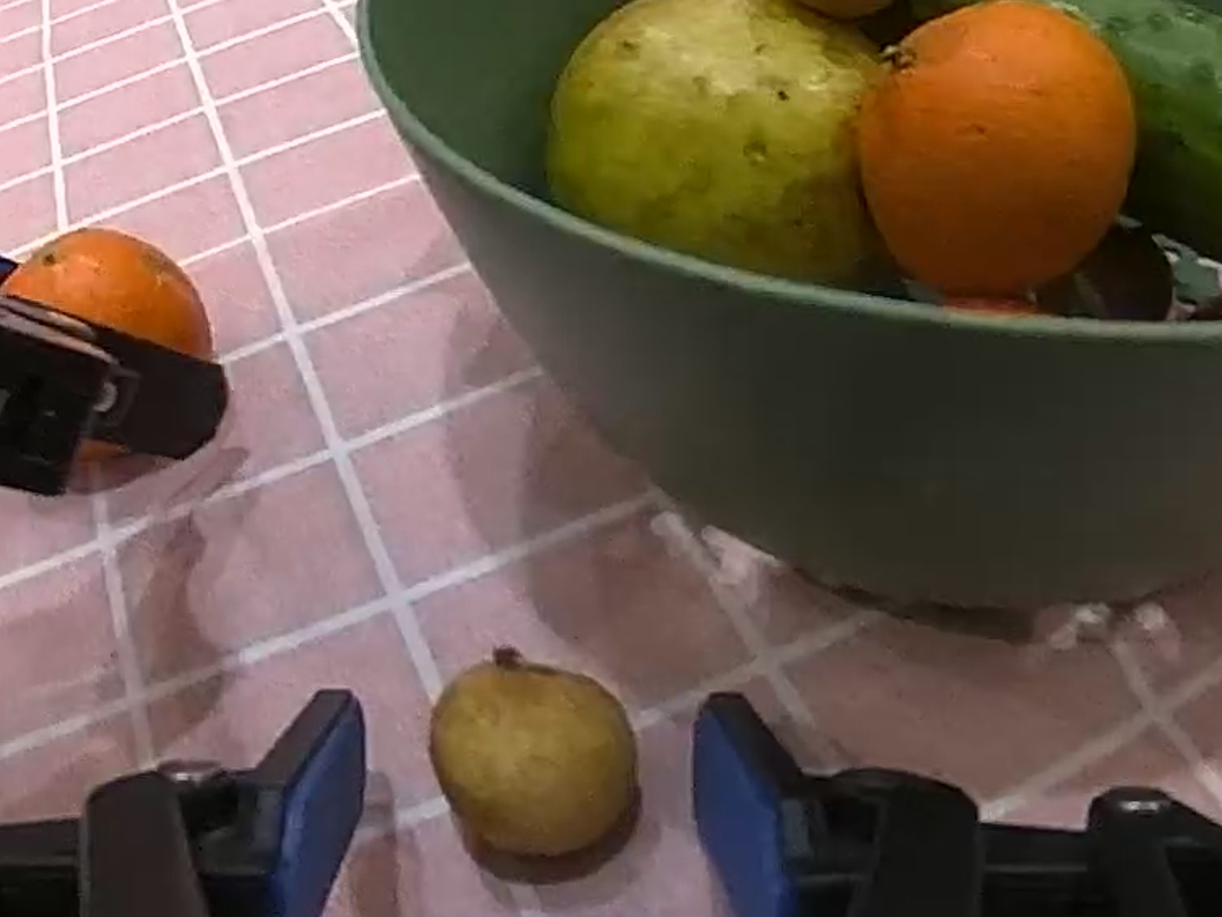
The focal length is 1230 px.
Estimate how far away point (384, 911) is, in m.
0.16
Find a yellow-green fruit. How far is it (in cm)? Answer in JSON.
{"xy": [709, 132], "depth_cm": 18.5}
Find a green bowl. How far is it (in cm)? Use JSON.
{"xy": [951, 410], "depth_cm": 11.6}
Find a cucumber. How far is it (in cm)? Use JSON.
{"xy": [1198, 99], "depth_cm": 16.3}
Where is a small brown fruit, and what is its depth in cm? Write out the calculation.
Pixel: (532, 755)
Edge pixels: (431, 754), (636, 754)
Apparent size = 636 − 431 = 205 px
Physical size ≈ 2.7 cm
Distance from the camera = focal length × physical size ÷ apparent size = 1230 × 2.7 ÷ 205 = 16.2 cm
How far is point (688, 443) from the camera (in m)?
0.15
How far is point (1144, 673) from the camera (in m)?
0.17
